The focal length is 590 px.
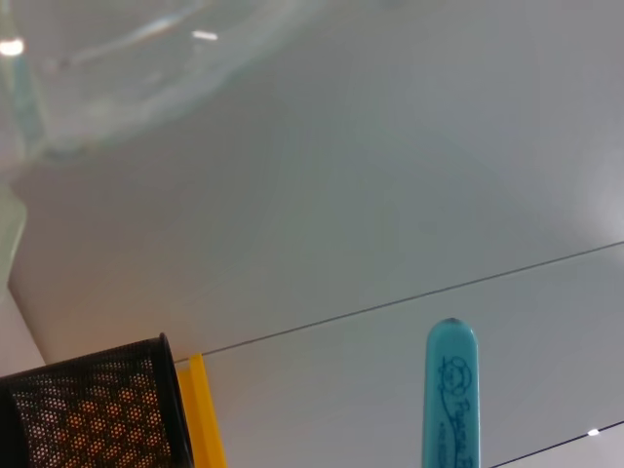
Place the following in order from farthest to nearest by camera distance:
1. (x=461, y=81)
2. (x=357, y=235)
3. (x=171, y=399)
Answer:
(x=357, y=235) → (x=461, y=81) → (x=171, y=399)

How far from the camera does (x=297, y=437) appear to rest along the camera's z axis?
0.685 metres

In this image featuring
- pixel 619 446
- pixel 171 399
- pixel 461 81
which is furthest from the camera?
pixel 619 446

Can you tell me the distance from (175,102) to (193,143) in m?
0.034

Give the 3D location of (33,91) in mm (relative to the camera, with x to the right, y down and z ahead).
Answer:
(-169, -90, 373)

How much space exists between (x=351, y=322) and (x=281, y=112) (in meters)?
0.247

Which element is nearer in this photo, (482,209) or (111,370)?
(111,370)

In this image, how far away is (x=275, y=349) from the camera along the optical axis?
0.582 metres

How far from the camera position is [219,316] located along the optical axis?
53.3 centimetres

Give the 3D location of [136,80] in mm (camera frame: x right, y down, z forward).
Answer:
(-109, -101, 387)

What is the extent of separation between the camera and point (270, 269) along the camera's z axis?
0.518 metres

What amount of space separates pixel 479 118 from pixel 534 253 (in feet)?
0.633

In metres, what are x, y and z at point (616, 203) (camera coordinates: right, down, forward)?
(0.313, -0.033, 0.603)

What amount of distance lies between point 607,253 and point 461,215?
0.211 meters

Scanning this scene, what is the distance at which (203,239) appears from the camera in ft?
1.567

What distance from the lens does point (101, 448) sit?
313 mm

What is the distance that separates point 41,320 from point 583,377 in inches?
26.49

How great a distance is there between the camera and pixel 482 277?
2.003 ft

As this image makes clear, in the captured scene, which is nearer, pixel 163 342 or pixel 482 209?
pixel 163 342

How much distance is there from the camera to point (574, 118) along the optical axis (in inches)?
20.42

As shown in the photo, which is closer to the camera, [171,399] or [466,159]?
[171,399]

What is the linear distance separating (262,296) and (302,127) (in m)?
0.168

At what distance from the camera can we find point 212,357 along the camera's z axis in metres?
0.562
